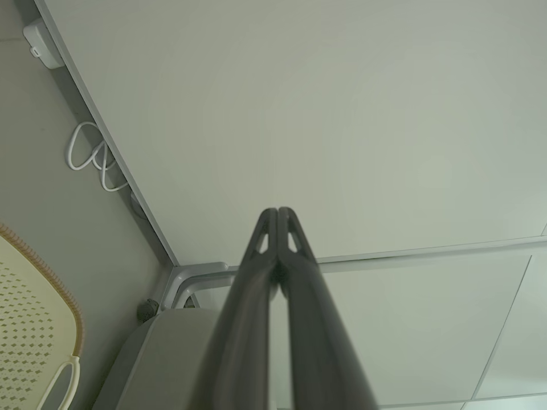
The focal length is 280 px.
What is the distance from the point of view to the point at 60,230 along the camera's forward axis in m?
0.61

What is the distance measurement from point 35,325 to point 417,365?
1.40m

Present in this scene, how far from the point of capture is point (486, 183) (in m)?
0.70

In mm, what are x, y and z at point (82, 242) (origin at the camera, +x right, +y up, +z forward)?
(-450, -88, 668)

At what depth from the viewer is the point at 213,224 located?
2.757 feet

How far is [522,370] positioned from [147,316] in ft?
5.31

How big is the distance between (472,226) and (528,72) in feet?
1.43

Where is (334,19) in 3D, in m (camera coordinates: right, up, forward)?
(0.118, 0.360, 0.513)

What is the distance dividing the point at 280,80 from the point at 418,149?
0.37 metres

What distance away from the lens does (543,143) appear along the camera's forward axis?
62.5 centimetres

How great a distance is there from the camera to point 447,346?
1.12 meters

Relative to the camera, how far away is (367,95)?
596 millimetres

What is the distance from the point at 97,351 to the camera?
67.2 cm

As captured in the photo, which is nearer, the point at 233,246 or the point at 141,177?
the point at 141,177

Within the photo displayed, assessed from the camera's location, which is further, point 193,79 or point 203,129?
point 203,129

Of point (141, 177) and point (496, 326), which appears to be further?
point (496, 326)

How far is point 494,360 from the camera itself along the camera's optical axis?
114.5 centimetres

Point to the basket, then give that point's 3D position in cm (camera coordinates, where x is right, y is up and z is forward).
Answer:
(7, 285), at (-39.1, -11.8, 40.8)
